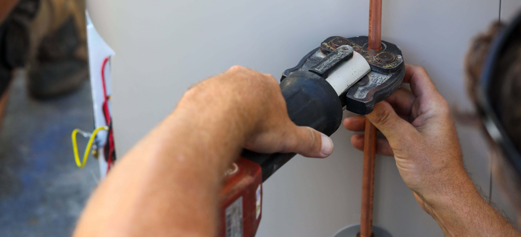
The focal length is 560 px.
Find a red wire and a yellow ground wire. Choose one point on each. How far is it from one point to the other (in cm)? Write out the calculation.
Red wire: at (107, 114), depth ~ 68.4 cm
Yellow ground wire: at (88, 144), depth ~ 70.5 cm
Difference in the image plane ~ 4.8 cm
Depth difference = 70.5 - 68.4 = 2.1 cm
Distance = sqrt(difference in the image plane**2 + depth difference**2) = sqrt(4.8**2 + 2.1**2) = 5.2 cm
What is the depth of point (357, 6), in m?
0.483
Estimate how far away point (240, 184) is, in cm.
35.6
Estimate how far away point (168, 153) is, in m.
0.321
